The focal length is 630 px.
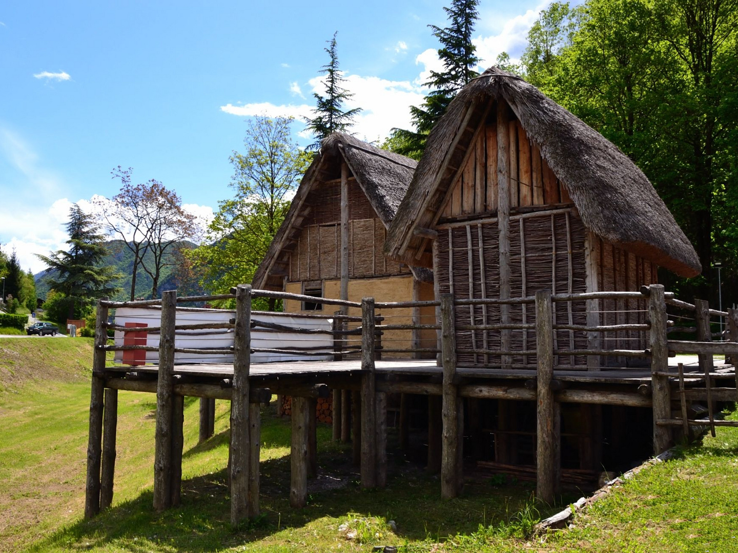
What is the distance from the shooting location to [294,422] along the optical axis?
9.98 meters

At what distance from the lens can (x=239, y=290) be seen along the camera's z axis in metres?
9.14

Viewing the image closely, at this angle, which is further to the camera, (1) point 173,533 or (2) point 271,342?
(2) point 271,342

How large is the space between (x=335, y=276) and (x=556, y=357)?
8842mm

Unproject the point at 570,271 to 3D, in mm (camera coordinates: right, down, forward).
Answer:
(3667, -98, 11516)

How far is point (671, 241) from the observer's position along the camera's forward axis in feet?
42.9

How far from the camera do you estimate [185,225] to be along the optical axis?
4359cm

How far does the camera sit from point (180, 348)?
10.5 meters

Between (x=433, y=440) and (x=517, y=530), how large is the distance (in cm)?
541

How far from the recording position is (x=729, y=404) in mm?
14086

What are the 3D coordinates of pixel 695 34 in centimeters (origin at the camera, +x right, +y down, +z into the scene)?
(1414, -1050, 2746)

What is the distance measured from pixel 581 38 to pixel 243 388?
2792 cm

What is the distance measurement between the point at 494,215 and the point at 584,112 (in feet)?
56.4

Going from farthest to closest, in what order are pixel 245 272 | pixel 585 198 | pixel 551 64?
pixel 551 64 → pixel 245 272 → pixel 585 198

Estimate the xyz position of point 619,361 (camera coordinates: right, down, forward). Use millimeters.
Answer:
(4871, 1660, 12334)

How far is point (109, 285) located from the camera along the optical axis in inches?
2543

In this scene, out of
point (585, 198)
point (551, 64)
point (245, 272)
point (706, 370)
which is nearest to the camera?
point (706, 370)

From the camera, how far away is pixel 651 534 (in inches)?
234

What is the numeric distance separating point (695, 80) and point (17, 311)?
71574 mm

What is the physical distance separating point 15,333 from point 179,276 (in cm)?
1302

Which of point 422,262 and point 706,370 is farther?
point 422,262

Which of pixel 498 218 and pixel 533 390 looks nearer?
pixel 533 390

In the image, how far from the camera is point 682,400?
811cm
